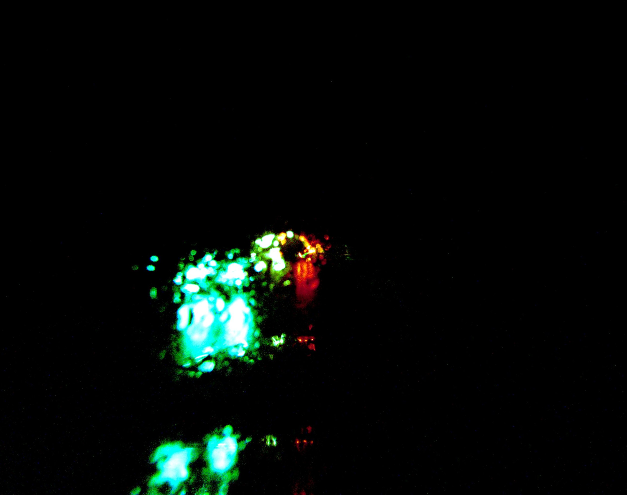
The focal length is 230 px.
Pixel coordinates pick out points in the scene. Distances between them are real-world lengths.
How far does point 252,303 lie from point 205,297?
191cm

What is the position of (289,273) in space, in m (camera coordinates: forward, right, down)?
(13.38, -1.62, 1.54)

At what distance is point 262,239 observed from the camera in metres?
79.9

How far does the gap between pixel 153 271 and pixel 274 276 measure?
5.49 metres

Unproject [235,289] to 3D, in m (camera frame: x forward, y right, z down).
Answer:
(9.06, -3.16, 1.67)

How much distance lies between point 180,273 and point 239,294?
281 inches

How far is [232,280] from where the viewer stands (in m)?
9.33

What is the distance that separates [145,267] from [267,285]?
5.46m

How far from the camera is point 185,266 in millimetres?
13509

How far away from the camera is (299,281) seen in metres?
10.2

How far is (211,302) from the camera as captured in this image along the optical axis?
29.8 feet

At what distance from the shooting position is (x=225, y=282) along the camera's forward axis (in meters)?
9.24

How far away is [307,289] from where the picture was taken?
27.3ft

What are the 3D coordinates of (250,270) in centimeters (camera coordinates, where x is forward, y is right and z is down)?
(979, -283, 101)

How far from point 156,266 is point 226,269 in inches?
161

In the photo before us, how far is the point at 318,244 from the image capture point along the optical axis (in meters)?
55.5

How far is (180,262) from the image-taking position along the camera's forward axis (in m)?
13.1

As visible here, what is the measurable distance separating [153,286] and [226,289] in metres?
2.87
